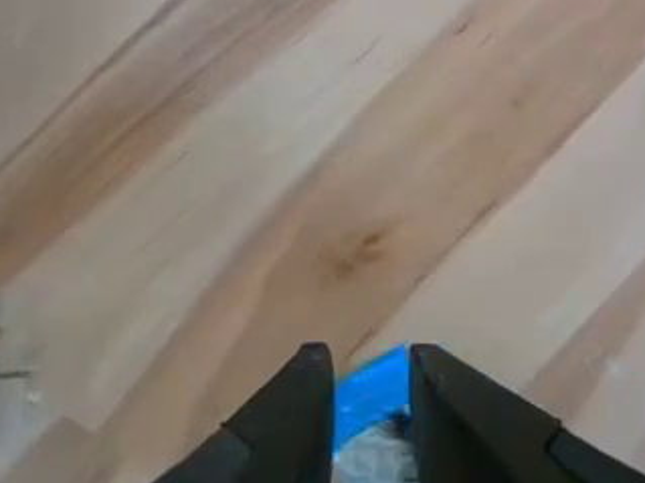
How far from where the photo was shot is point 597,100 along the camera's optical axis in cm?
16.3

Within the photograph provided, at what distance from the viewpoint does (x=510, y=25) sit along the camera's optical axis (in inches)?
5.95

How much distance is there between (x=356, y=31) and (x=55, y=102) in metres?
0.063

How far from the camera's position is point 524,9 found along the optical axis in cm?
15.1

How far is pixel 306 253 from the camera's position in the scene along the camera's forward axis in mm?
147

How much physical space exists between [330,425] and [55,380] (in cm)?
7.9

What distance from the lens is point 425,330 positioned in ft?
0.531

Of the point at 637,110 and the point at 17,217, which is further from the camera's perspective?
the point at 637,110

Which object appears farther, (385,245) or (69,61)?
(385,245)

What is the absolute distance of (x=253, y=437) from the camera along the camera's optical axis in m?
0.071

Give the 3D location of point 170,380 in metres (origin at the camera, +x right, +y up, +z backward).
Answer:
(-0.033, -0.031, -0.143)

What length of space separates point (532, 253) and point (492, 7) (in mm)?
61

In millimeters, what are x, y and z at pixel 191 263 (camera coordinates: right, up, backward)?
(-28, -5, -139)

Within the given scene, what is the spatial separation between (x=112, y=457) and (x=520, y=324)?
10.5 centimetres

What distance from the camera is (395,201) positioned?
151 mm

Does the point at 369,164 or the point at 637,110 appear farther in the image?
the point at 637,110

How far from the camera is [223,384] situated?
14.7cm

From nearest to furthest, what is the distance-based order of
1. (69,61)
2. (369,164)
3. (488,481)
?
1. (488,481)
2. (69,61)
3. (369,164)

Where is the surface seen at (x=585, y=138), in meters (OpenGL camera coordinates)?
(0.066, 0.026, -0.165)

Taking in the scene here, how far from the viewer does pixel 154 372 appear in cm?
14.1

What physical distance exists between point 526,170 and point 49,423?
4.87 inches

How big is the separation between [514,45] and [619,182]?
4.8cm

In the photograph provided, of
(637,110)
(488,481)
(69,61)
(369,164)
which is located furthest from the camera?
(637,110)
